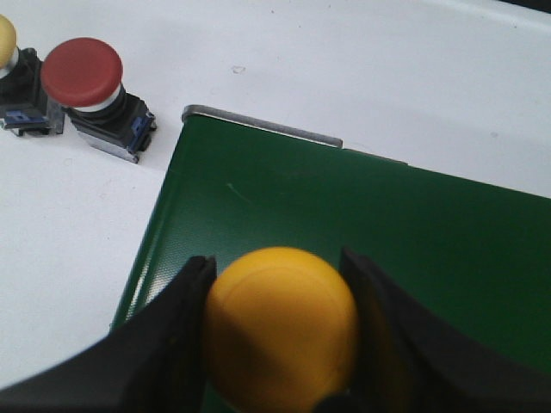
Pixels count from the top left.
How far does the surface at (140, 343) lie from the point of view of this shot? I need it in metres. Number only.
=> 0.075
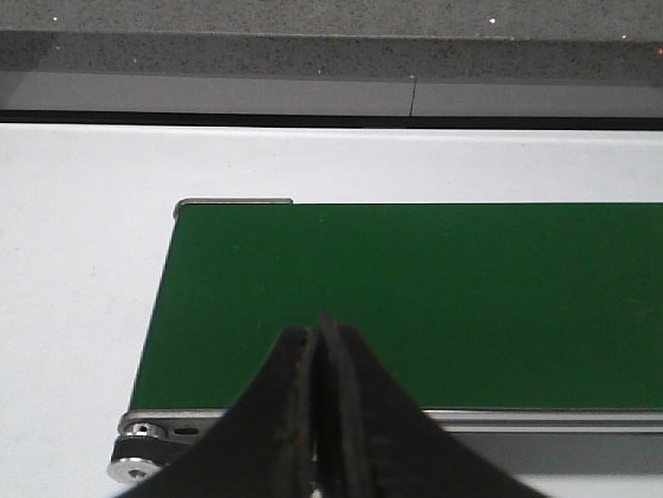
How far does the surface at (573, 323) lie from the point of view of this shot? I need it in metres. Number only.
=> 0.329
